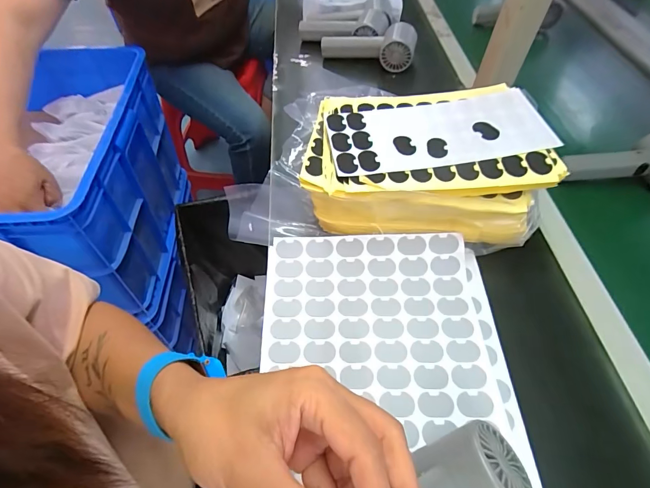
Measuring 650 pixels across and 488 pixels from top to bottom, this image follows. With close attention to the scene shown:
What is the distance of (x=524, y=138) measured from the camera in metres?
0.368

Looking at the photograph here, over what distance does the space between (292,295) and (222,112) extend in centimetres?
73.5

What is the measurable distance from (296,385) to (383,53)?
1.954 ft

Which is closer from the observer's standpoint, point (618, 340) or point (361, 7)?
point (618, 340)

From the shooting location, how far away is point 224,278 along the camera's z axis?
1042mm

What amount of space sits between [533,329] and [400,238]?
0.154 meters

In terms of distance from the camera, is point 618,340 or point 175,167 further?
point 175,167

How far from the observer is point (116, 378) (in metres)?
0.240

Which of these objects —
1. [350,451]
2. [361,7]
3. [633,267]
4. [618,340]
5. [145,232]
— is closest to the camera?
[350,451]

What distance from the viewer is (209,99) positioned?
0.955 meters

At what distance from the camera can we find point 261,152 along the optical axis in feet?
3.234

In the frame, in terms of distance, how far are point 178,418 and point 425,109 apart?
0.380 meters

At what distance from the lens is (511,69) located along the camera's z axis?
497 millimetres

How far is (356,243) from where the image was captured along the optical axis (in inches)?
15.33

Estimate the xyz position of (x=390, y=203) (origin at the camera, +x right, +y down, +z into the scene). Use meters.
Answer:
(0.064, -0.040, 0.358)

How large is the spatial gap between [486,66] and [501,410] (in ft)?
1.450

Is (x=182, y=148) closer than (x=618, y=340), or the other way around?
(x=618, y=340)

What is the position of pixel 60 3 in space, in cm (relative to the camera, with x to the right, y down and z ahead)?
(-46.3, -42.2, 64.1)

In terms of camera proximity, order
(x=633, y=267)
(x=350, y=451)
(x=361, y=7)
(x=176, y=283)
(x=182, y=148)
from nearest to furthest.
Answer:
(x=350, y=451) < (x=633, y=267) < (x=361, y=7) < (x=176, y=283) < (x=182, y=148)

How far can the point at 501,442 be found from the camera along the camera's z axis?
0.802ft

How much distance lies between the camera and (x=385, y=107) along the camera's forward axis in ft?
1.350

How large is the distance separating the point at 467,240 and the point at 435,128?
124 mm

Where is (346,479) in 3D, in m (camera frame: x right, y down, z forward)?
(0.011, 0.118, 0.184)
